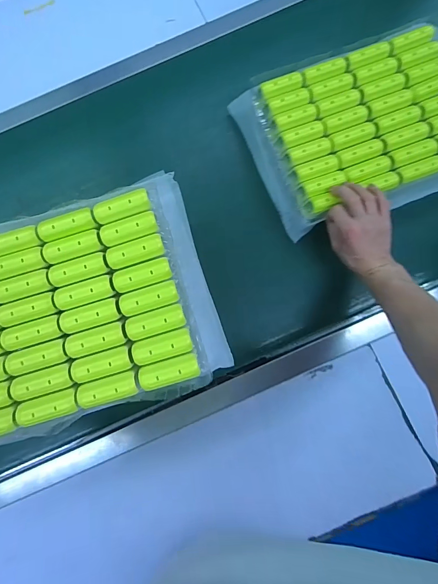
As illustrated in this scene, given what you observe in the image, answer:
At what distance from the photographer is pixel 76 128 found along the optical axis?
614 mm

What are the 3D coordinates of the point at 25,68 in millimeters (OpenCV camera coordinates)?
(-399, -462, 603)

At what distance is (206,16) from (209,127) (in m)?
0.24

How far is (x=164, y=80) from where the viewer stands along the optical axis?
0.63 m

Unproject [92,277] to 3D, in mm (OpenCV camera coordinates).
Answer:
(-167, -20, 425)

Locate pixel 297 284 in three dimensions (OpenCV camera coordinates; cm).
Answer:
(14.2, -1.8, 65.1)

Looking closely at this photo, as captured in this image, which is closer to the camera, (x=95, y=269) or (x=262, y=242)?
(x=95, y=269)

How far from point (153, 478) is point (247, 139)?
65.2cm

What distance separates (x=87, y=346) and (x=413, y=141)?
616 millimetres

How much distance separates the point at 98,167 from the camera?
2.049 ft

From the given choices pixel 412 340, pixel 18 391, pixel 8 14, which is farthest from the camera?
pixel 8 14

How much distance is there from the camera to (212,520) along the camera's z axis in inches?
26.22

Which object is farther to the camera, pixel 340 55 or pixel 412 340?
pixel 340 55

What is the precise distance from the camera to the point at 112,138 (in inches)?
24.70

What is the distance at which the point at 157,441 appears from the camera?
64.4 centimetres

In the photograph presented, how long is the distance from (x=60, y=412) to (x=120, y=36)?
2.301 ft

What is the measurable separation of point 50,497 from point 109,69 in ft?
2.64

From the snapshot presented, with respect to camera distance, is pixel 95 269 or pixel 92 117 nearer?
pixel 95 269

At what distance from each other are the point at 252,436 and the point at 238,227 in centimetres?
38.8

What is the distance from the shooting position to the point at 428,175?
59.2cm

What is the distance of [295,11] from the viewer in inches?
25.03

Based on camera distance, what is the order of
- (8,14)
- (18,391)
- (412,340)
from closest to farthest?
1. (18,391)
2. (412,340)
3. (8,14)

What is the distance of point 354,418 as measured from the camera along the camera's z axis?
639 mm
